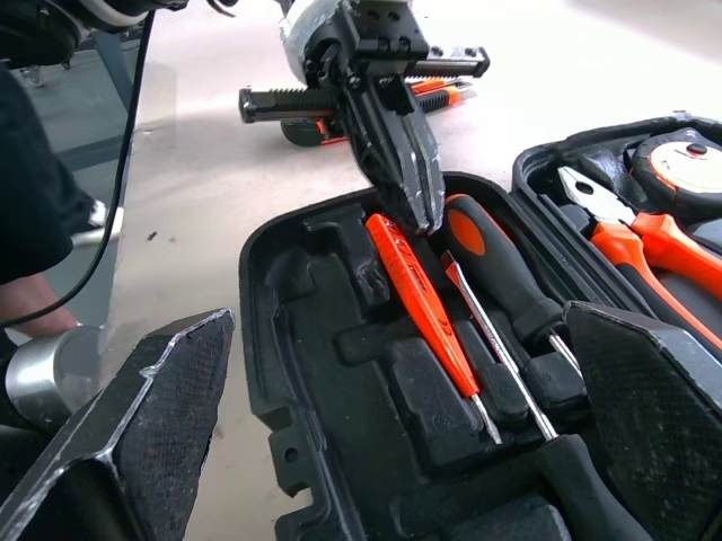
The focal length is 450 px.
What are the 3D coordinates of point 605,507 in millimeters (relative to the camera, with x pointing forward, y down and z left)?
(139, 76, -79)

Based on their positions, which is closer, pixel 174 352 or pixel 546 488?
pixel 174 352

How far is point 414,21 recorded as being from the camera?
0.191 metres

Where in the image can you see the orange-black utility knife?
[436,83]

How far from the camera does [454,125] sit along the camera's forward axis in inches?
12.28

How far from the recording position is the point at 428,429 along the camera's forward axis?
16.0 centimetres

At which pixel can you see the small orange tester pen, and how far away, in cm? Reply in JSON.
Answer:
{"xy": [426, 311], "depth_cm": 19.0}

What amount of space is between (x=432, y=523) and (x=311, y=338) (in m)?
0.089

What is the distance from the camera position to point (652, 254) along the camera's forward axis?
0.206m

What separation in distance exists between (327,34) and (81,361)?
30.7 cm

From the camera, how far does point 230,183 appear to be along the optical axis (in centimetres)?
29.5

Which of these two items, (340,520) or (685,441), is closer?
(685,441)

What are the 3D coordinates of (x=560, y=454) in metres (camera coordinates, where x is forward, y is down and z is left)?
(0.151, 0.064, -0.071)

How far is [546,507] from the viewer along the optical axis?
5.49 inches

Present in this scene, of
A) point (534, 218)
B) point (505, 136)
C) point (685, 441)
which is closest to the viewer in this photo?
point (685, 441)

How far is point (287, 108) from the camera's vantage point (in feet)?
0.649

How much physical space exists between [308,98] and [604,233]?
5.92 inches

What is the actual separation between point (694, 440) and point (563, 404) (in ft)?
0.351

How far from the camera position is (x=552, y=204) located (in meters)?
0.215
